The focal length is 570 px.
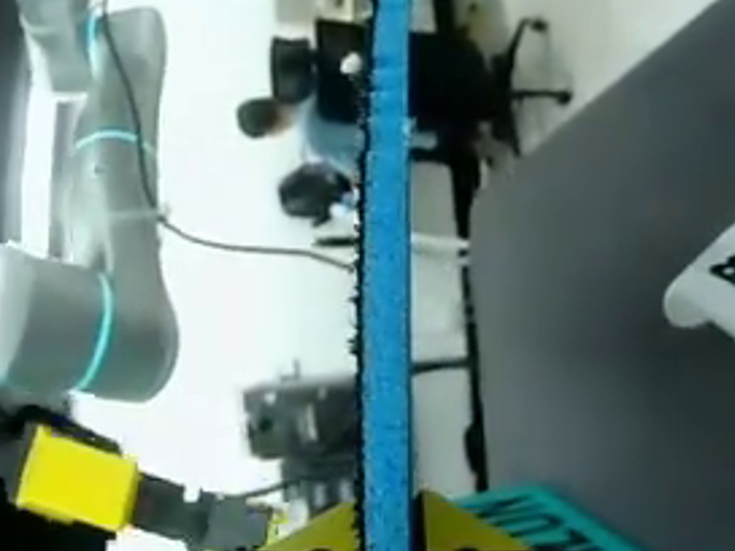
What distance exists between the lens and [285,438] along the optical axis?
2.703m

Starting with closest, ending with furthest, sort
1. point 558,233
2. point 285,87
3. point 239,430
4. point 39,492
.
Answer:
point 39,492, point 558,233, point 285,87, point 239,430

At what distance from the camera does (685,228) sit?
356 millimetres

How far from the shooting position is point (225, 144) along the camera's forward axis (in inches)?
123.95

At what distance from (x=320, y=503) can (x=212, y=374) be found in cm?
92.8

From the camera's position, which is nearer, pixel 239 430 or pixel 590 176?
pixel 590 176

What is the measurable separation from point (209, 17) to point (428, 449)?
2.919 meters

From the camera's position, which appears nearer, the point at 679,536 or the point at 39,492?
the point at 39,492

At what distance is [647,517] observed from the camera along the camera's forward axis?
405 mm

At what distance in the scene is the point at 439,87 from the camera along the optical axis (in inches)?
81.48

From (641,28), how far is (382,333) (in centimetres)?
179.3

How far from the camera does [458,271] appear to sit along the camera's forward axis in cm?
325.0

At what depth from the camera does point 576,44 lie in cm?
188.2

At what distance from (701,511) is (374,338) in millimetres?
383

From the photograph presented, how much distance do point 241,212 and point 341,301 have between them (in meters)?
0.748

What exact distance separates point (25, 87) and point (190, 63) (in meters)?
1.012

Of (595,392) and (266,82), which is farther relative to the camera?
(266,82)

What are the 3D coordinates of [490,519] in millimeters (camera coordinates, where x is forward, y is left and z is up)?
(548, -126, -255)

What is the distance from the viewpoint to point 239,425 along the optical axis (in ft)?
9.940

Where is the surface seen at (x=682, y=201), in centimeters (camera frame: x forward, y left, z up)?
(35.7, -22.1, 5.3)

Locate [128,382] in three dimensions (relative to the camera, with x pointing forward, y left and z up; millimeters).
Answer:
(425, 193, -85)

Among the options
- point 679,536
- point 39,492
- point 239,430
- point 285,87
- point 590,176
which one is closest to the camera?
point 39,492

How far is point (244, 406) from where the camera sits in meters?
2.725
